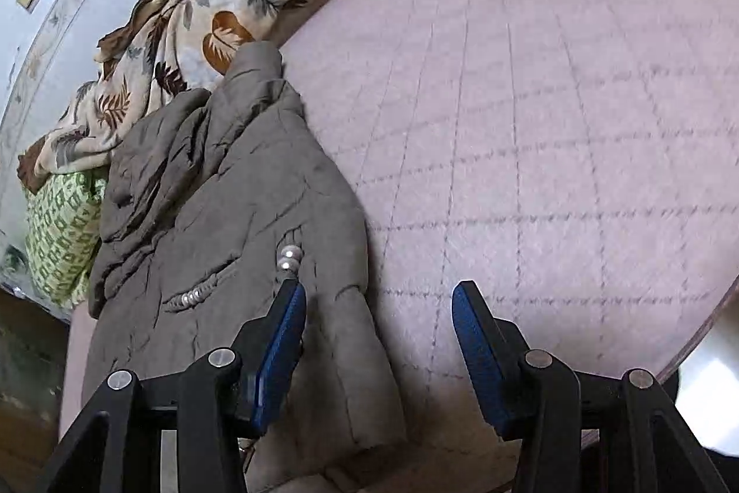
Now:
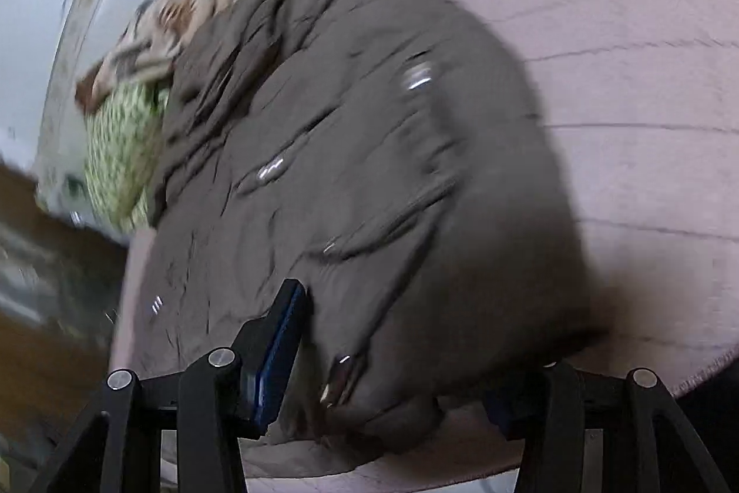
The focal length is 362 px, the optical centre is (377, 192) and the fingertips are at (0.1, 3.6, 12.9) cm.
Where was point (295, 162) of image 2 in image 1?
[209, 298]
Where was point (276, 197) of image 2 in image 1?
[197, 323]
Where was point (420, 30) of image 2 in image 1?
[297, 199]
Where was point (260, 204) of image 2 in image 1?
[184, 324]
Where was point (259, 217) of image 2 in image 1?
[184, 335]
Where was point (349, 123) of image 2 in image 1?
[244, 281]
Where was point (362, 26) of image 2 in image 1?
[259, 175]
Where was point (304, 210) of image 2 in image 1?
[215, 341]
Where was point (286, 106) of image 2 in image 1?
[202, 236]
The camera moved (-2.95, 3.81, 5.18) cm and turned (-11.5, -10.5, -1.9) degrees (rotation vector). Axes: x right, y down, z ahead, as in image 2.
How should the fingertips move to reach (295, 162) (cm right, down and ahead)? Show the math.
Same point in image 1: (209, 298)
Lens distortion: too large to triangulate
Depth by eye ≈ 19.8 cm
Right of the camera = (x - centre x) × depth / focal length = (295 - 377) × 19.8 / 362 = -4.5 cm
Down from the camera = (y - centre y) × depth / focal length = (162 - 192) × 19.8 / 362 = -1.6 cm
Offset = (right, down, depth) - fingertips = (-4.5, -1.6, 19.8) - (0.1, 3.6, 12.9) = (-4.6, -5.2, 6.9) cm
Would closing now pinch that exact spot? no
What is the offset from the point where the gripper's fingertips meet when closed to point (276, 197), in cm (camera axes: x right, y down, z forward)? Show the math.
Same point in image 1: (197, 323)
Lens distortion: too large to triangulate
Depth by eye ≈ 19.5 cm
Right of the camera ≈ -5.6 cm
Down from the camera ≈ 0.3 cm
Offset = (right, down, depth) - fingertips = (-5.6, 0.3, 19.5) - (0.1, 3.6, 12.9) = (-5.7, -3.3, 6.6) cm
Would closing now pinch that exact spot? no
